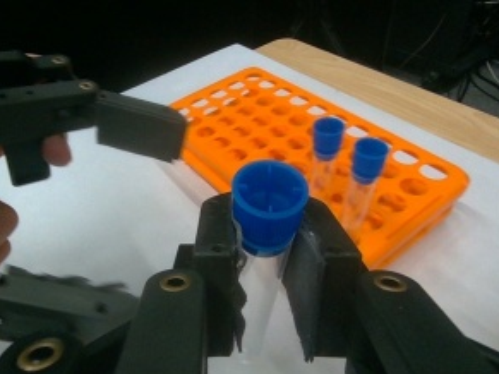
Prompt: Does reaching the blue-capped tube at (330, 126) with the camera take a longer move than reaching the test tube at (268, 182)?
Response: yes

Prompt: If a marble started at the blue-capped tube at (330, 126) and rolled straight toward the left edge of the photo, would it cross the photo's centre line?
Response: yes

